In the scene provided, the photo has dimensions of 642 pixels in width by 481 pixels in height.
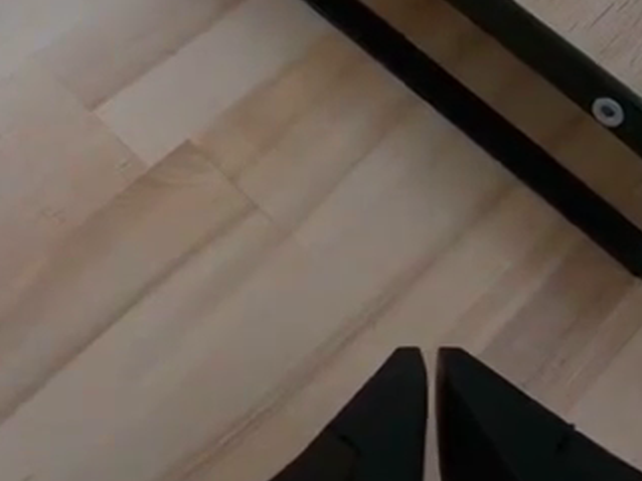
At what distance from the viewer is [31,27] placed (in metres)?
0.186

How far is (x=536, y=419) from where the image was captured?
7.5 cm

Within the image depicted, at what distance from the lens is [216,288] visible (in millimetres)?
160

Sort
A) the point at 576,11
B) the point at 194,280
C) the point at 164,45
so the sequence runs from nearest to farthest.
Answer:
the point at 576,11 → the point at 194,280 → the point at 164,45

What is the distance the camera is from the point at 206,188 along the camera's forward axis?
0.170m

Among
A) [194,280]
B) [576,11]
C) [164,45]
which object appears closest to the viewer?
[576,11]

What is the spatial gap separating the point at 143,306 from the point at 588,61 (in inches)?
4.52

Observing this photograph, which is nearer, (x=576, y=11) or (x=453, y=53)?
(x=576, y=11)

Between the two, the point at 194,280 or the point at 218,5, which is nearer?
the point at 194,280

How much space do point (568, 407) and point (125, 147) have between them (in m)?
0.129

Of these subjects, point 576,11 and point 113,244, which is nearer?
point 576,11

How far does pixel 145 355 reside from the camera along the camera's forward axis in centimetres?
15.3

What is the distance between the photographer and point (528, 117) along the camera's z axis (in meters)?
0.182

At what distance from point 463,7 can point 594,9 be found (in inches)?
1.14

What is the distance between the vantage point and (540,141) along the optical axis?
0.588 feet

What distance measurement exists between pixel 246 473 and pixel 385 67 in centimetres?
11.5

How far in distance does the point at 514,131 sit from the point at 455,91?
0.79 inches

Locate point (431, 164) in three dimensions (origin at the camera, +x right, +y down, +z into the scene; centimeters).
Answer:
(3.0, -2.1, 17.6)

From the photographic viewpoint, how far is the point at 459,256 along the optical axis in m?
0.166

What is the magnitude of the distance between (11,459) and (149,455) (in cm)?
2.9

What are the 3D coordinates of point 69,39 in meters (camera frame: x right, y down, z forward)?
(-0.068, -0.054, 0.185)

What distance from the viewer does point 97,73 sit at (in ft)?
0.595

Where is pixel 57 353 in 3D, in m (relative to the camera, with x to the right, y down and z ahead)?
(-0.060, 0.026, 0.153)
